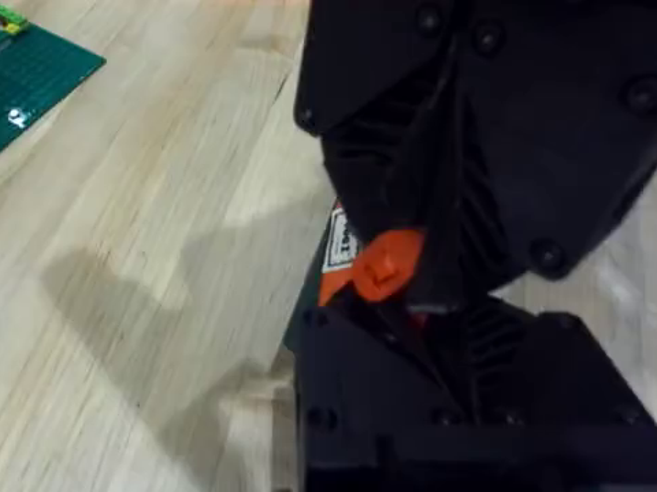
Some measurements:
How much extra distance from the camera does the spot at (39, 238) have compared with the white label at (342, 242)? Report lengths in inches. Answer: 3 inches
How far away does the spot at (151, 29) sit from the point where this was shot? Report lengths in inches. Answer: 15 inches
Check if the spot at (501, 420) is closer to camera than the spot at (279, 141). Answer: yes
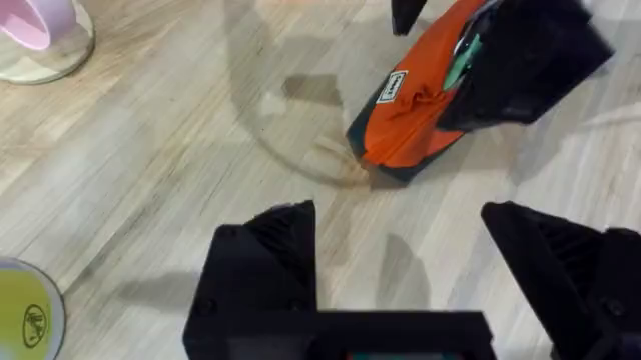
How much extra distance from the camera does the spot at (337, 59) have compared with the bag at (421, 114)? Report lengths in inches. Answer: 3 inches
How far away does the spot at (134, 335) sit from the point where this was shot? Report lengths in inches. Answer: 11 inches
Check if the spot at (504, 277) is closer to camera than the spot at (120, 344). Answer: no
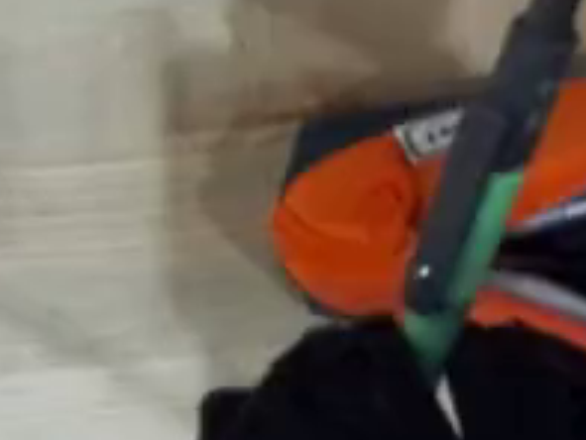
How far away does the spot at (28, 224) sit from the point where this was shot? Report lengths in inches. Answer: 16 inches
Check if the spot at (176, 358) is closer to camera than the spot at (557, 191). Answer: no
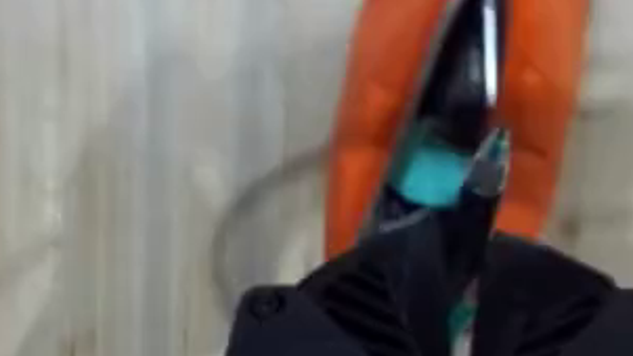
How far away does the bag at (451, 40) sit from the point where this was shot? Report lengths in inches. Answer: 11 inches
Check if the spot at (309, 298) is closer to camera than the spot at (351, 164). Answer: yes
